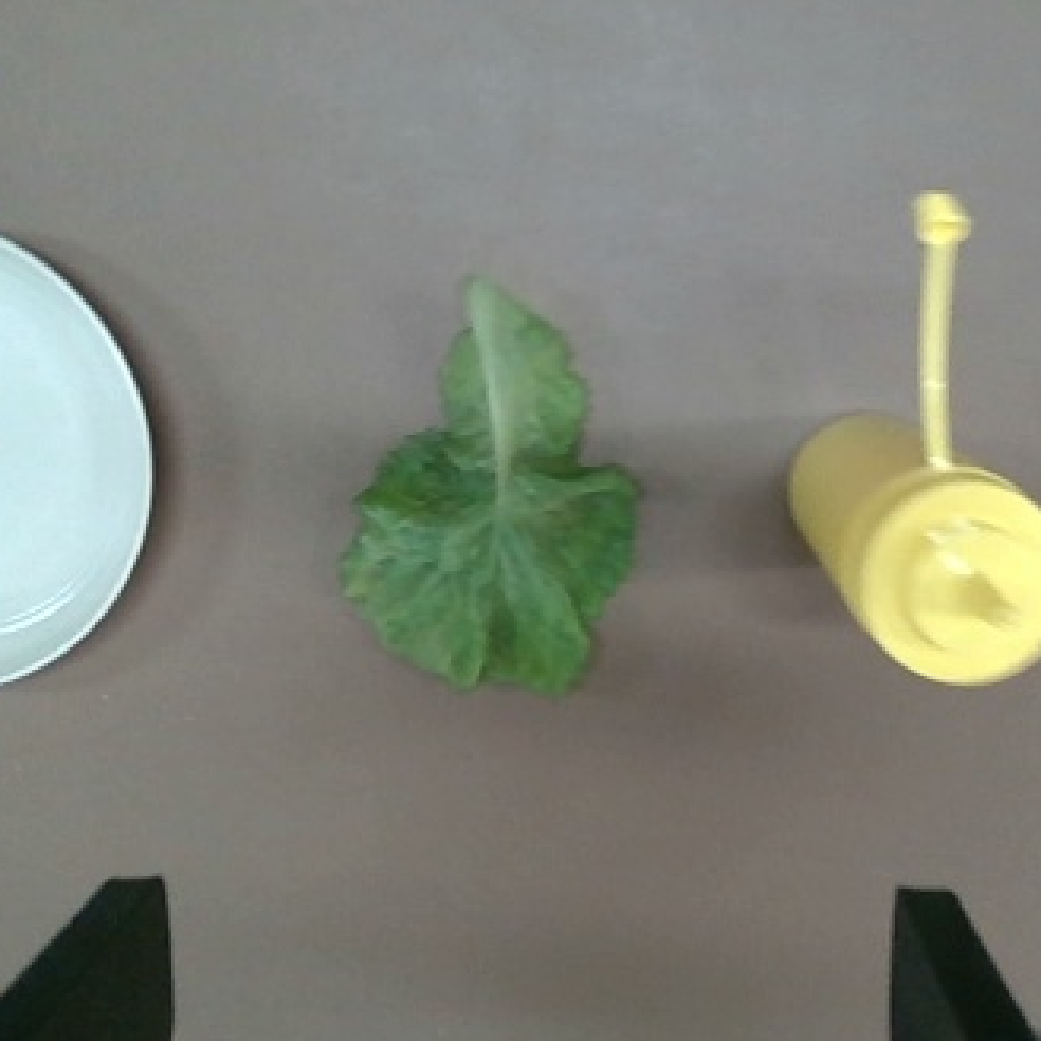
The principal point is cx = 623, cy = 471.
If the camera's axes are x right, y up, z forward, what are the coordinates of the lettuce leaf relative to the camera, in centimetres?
[-5.3, -1.9, 50.4]
